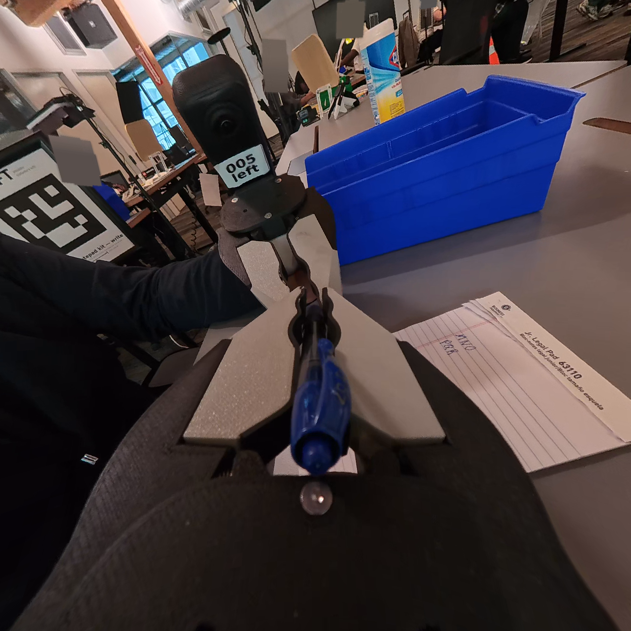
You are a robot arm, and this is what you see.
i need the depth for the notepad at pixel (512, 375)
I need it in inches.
7.2 inches
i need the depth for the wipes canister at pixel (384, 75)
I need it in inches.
26.4 inches
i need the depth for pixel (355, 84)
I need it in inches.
101.0 inches
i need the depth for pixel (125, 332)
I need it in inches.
15.9 inches
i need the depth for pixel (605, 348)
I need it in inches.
6.8 inches
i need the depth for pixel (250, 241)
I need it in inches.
7.9 inches
